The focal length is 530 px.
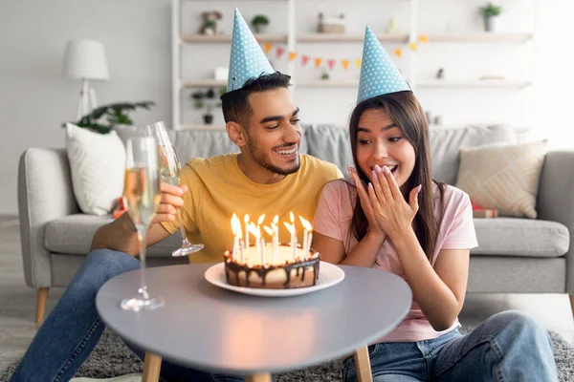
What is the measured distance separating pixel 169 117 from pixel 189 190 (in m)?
4.21

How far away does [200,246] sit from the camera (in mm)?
1376

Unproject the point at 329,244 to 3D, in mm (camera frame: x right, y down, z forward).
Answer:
(108, 137, 1345)

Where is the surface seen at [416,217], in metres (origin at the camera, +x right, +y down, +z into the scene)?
(0.33, 0.07, 1.34)

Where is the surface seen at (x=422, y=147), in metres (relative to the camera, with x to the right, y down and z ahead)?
(0.35, -0.11, 1.37)

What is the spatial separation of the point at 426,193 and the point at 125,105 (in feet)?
12.3

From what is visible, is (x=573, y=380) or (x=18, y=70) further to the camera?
(x=18, y=70)

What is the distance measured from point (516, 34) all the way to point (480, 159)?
9.06 ft

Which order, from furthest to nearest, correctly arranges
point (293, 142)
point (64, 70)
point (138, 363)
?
point (64, 70)
point (138, 363)
point (293, 142)

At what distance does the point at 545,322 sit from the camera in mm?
2457

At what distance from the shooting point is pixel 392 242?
1.21 meters

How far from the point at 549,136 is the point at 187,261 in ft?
13.9

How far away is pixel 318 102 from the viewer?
5.50 meters

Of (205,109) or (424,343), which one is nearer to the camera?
(424,343)

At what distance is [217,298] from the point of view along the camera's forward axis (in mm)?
895

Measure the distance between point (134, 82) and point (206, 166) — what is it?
431cm

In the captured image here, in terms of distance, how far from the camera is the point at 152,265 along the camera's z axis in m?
2.51

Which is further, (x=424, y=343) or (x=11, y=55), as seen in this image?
(x=11, y=55)

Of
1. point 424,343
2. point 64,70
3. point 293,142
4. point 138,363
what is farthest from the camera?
point 64,70

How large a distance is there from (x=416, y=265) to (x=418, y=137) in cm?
37

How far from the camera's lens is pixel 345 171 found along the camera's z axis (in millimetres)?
2867

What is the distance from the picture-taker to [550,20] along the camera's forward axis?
5.20 metres

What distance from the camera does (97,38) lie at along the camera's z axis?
5.57 m
